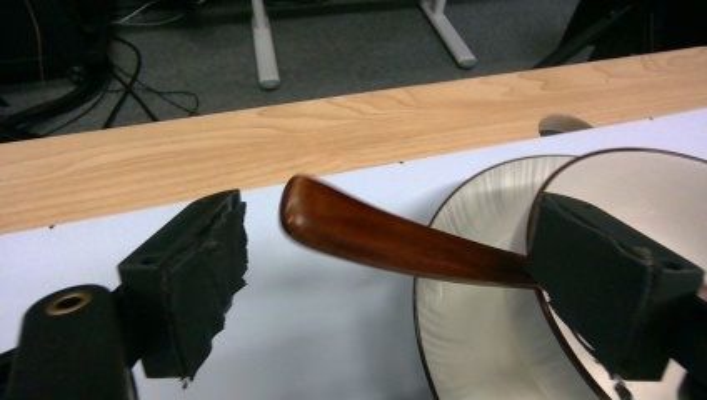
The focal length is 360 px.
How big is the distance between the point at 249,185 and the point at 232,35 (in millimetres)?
1441

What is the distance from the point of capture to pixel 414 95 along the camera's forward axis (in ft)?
1.001

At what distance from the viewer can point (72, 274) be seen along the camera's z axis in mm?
177

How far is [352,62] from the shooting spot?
1.377 metres

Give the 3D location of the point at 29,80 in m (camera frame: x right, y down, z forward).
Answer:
(-1.065, -0.393, 1.180)

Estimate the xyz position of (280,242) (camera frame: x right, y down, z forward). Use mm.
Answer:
(-39, 22, 193)

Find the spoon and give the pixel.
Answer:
(392,239)

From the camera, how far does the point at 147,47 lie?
1376 millimetres

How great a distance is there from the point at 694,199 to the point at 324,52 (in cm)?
141.4

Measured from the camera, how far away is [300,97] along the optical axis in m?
1.247

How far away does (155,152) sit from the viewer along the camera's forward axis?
0.254m

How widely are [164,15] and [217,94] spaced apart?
60.4 cm

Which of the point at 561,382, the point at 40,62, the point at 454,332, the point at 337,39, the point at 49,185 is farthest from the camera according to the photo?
the point at 337,39

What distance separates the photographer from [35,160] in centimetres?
24.5

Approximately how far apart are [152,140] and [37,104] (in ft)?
4.109

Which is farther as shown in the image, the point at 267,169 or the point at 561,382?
the point at 267,169

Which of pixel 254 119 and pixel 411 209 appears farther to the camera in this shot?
pixel 254 119

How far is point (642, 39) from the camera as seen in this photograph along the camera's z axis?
1.138 m
